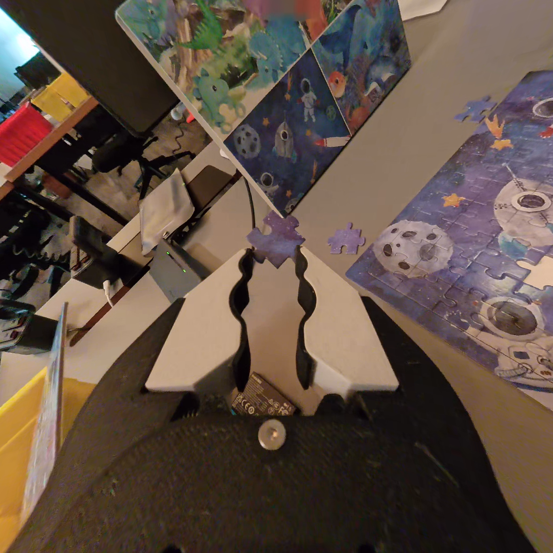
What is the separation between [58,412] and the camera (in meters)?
0.102

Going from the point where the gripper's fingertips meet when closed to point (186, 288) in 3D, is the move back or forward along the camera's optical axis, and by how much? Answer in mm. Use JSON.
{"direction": "forward", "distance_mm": 119}

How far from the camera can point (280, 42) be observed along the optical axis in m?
0.235

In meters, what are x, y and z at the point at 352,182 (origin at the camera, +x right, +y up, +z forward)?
(0.091, 0.112, 0.277)

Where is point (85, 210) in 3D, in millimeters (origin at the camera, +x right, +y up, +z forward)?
(-2195, 758, 2661)

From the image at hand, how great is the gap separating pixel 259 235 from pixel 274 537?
0.139m

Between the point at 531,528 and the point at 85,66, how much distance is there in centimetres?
43.7

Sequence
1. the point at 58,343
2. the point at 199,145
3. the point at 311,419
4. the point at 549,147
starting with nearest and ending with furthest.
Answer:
the point at 311,419 → the point at 58,343 → the point at 549,147 → the point at 199,145

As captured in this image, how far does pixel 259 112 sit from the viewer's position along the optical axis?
242 mm

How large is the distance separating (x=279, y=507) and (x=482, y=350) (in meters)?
0.183

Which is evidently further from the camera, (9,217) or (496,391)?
(9,217)

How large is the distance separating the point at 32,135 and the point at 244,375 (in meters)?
1.710

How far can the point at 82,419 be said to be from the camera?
0.056 meters

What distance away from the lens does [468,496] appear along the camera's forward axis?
45mm

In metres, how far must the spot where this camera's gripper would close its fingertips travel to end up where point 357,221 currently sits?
0.138

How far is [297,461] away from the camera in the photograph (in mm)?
46

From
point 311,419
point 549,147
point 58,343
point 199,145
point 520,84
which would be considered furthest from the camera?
point 199,145

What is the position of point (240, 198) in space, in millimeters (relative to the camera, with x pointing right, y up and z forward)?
(-54, 118, 353)

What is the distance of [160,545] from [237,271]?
0.286ft

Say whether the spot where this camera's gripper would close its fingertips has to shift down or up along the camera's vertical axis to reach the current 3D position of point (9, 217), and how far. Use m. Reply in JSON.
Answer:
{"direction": "up", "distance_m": 0.358}

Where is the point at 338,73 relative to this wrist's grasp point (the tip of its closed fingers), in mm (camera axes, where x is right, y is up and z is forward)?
(75, 228, 125)

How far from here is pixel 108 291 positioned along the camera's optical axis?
1.234 feet

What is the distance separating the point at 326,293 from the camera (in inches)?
3.88

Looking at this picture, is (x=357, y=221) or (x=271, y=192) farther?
(x=271, y=192)

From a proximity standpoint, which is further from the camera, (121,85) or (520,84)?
(520,84)

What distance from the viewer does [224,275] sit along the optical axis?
0.109m

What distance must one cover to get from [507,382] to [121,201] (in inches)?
113.09
